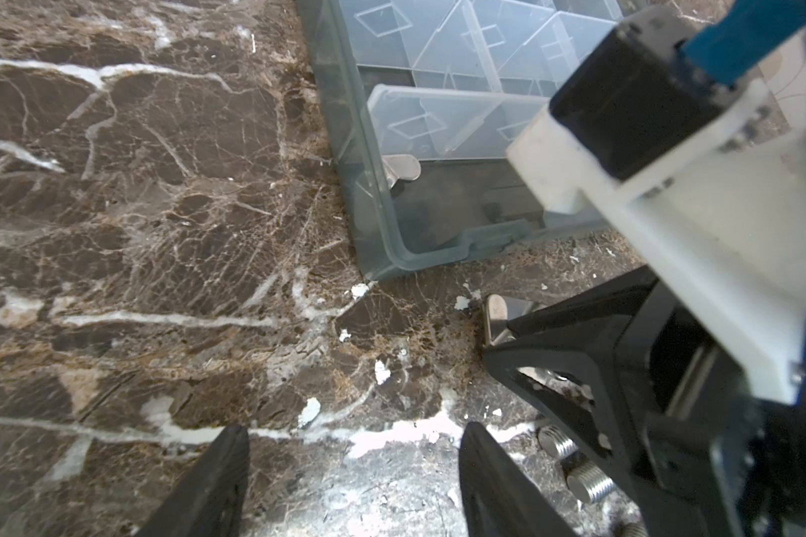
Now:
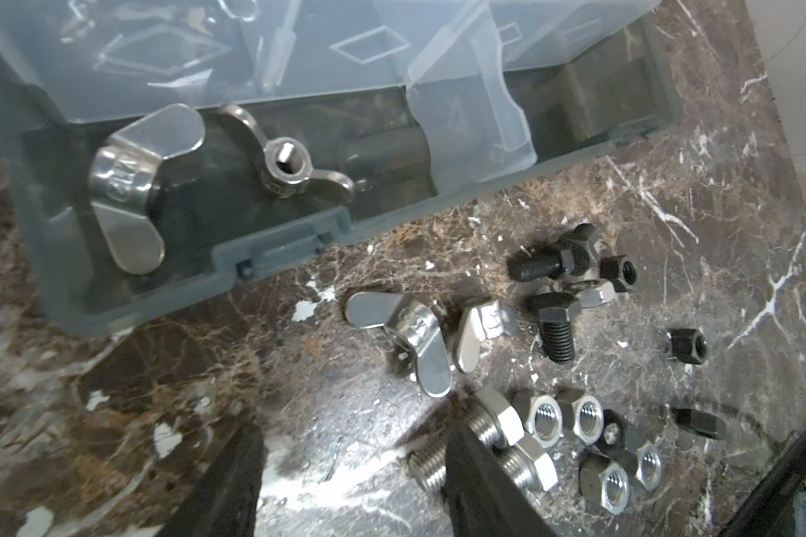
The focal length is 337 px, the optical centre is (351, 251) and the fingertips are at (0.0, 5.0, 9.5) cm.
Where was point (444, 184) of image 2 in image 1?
[555, 226]
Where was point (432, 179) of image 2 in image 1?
[543, 223]
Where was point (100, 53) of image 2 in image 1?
[390, 125]
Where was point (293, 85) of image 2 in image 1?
[459, 151]
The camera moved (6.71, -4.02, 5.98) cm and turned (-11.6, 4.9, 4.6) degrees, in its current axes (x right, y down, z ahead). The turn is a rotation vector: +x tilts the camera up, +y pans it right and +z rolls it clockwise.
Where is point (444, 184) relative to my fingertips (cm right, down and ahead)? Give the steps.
In image 1: (555, 226)
Lens distortion: small
With the camera's turn undone = (555, 226) rotated by (11.6, -4.9, -4.6) degrees = (519, 143)
Disparity in x = 519 - 444 = 75 px
Pixels from centre = 519 - 351 = 168 px
Depth = (focal length × move right - pixels from centre × move ahead) / disparity = (337 × 6.71 - 168 × 5.98) / 75 = (2261.27 - 1004.64) / 75 = 1256.63 / 75 = 16.8 cm
Right of the camera ≈ 4.6 cm
Down from the camera ≈ -3.1 cm
From the fingertips = (right, down, depth) - fingertips = (4.6, -3.1, 16.8) - (0.0, 5.0, 9.5) = (4.6, -8.1, 7.3) cm
Between the fingers? no
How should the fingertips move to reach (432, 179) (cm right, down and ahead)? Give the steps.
In image 1: (543, 223)
Lens distortion: small
With the camera's turn undone = (543, 223) rotated by (11.6, -4.9, -4.6) degrees = (508, 141)
Disparity in x = 508 - 432 = 76 px
Pixels from centre = 508 - 351 = 157 px
Depth = (focal length × move right - pixels from centre × move ahead) / disparity = (337 × 6.71 - 157 × 5.98) / 76 = (2261.27 - 938.86) / 76 = 1322.41 / 76 = 17.4 cm
Right of the camera ≈ 4.2 cm
Down from the camera ≈ -3.5 cm
From the fingertips = (right, down, depth) - fingertips = (4.2, -3.5, 17.4) - (0.0, 5.0, 9.5) = (4.2, -8.5, 7.9) cm
Between the fingers? no
